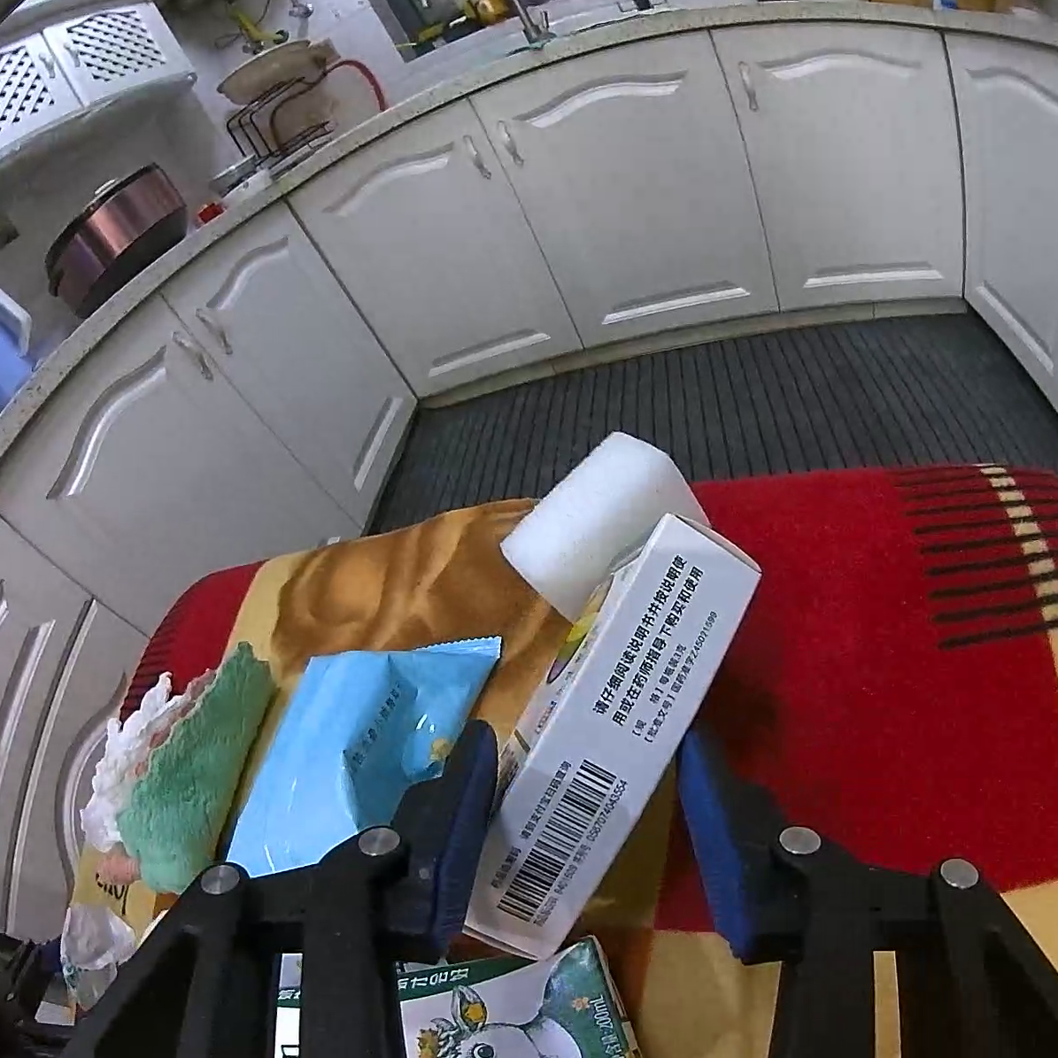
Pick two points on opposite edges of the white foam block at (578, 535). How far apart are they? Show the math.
Real size ≈ 5.7 cm
Edges: (521, 576), (676, 467)
Apparent size = √((676 - 521)² + (576 - 467)²) = 189 px
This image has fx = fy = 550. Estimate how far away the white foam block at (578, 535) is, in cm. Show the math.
Distance from the camera = focal length × real size / apparent size = 550 × 5.7 / 189 = 16.6 cm
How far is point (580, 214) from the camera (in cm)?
89.0
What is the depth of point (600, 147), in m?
0.759
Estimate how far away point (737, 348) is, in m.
1.080
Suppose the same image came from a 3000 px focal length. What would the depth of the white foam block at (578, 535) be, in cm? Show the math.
Distance from the camera = focal length × real size / apparent size = 3000 × 5.7 / 189 = 90.5 cm
